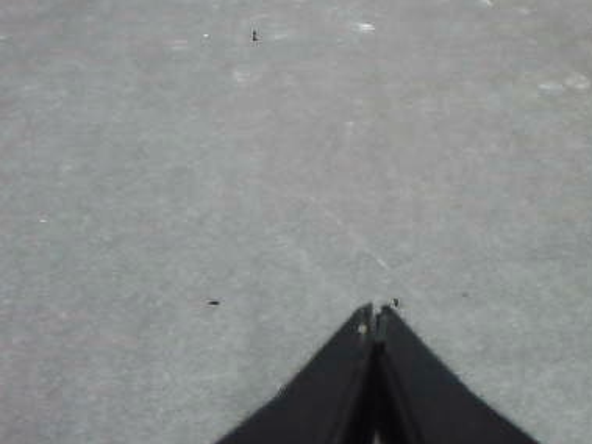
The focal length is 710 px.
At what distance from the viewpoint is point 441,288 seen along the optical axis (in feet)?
0.944

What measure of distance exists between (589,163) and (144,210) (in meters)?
0.221

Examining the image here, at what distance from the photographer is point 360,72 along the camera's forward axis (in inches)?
17.12

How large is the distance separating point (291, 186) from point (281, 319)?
0.086 meters

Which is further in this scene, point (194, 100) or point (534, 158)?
point (194, 100)

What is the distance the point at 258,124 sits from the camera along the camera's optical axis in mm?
391

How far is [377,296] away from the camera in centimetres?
28.7

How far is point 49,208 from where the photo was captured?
0.341 m

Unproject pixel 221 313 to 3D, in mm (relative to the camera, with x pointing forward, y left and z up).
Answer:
(284, 29, -36)

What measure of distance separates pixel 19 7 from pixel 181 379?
365 millimetres

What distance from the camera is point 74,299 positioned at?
0.967 feet

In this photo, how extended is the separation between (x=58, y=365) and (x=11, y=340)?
0.024 metres

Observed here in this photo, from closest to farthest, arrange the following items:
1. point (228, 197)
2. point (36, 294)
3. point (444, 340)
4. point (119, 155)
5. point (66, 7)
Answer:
point (444, 340) < point (36, 294) < point (228, 197) < point (119, 155) < point (66, 7)

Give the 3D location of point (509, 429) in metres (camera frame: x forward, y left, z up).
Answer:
(0.086, -0.026, -0.025)

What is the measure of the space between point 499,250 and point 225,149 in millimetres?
152

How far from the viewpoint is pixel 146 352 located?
27.2cm

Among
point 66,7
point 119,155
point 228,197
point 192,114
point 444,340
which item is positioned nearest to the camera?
point 444,340

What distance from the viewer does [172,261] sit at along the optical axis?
0.309 metres

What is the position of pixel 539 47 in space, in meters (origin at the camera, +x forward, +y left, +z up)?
(0.452, -0.161, 0.116)

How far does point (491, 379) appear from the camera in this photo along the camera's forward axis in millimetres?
252

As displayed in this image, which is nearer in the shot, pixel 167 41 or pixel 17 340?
pixel 17 340

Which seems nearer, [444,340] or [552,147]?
[444,340]
